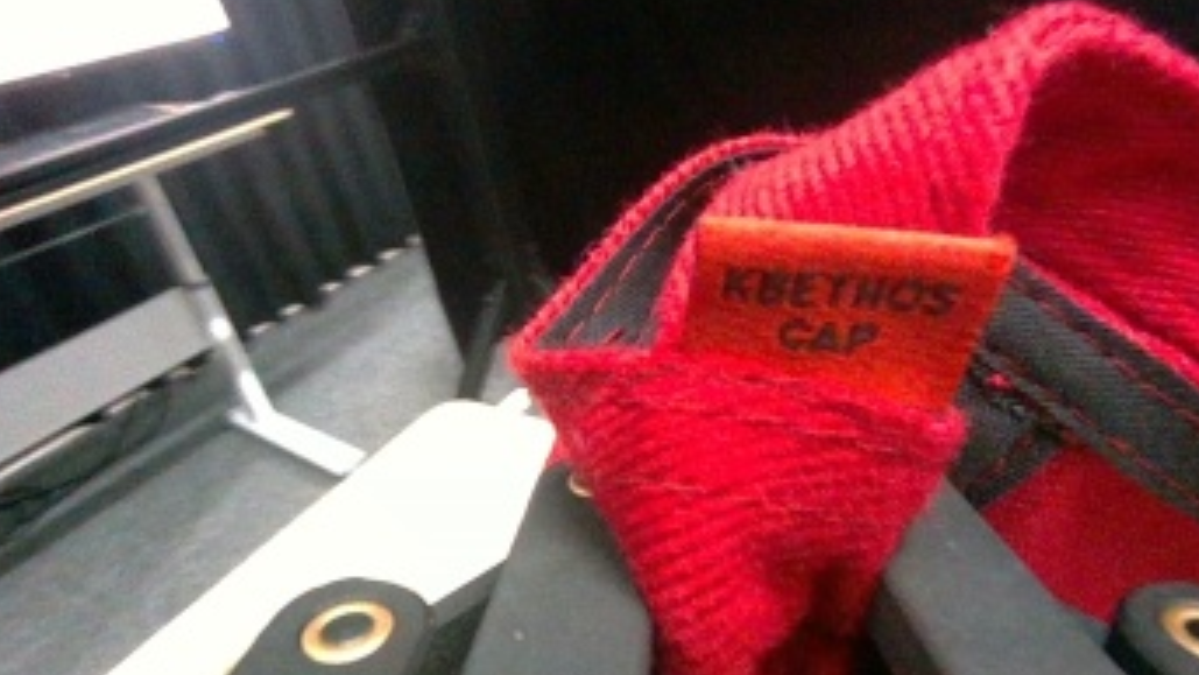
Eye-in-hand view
the orange label length:
2.4 cm.
the orange label span across:
1.3 cm.
the orange label observed depth:
6.2 cm.
